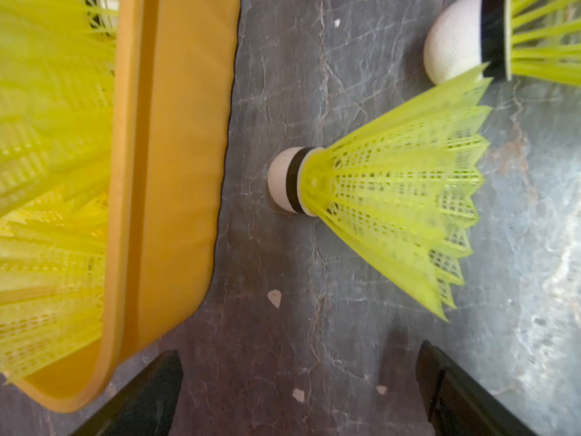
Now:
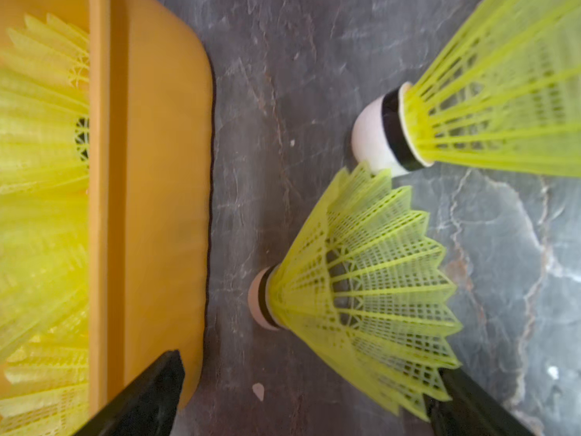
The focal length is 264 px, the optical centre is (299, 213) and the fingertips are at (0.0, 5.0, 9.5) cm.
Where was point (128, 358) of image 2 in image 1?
[146, 229]
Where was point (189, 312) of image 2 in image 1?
[204, 208]
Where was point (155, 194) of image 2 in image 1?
[185, 48]
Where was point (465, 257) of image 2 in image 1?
[523, 138]
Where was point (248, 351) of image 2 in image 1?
[266, 257]
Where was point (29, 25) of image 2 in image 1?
out of view
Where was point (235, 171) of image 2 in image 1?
[264, 59]
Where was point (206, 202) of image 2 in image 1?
[228, 92]
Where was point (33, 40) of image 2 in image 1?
out of view
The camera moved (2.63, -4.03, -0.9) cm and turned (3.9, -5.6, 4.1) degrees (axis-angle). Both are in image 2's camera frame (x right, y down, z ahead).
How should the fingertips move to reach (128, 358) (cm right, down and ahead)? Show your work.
Same point in image 1: (146, 229)
Lens distortion: small, but non-square pixels can throw off triangulation
Depth ≈ 10.8 cm
Right of the camera ≈ -7.1 cm
Down from the camera ≈ 5.6 cm
From the fingertips = (right, down, depth) - fingertips = (-7.1, 5.6, 10.8) - (0.0, 5.0, 9.5) = (-7.1, 0.6, 1.3) cm
Between the fingers? no
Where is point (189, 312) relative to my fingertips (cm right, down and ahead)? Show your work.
Same point in image 1: (204, 208)
Lens distortion: small, but non-square pixels can throw off triangulation
Depth ≈ 14.1 cm
Right of the camera ≈ -5.9 cm
Down from the camera ≈ 5.0 cm
From the fingertips = (right, down, depth) - fingertips = (-5.9, 5.0, 14.1) - (0.0, 5.0, 9.5) = (-5.9, 0.0, 4.6) cm
Between the fingers? no
